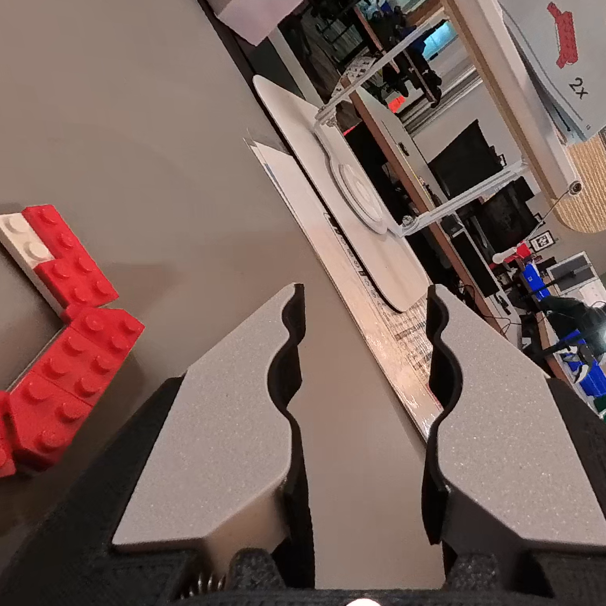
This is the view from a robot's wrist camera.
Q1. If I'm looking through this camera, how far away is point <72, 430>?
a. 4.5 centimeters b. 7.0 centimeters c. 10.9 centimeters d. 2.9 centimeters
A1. c. 10.9 centimeters

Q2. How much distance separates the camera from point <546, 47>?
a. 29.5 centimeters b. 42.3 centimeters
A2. a. 29.5 centimeters

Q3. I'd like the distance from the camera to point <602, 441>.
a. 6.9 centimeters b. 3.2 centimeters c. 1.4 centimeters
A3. a. 6.9 centimeters

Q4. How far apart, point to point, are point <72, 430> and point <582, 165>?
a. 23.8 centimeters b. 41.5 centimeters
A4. b. 41.5 centimeters

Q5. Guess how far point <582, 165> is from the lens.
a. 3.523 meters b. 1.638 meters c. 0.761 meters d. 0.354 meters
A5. d. 0.354 meters

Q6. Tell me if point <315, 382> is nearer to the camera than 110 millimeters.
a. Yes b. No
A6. b. No

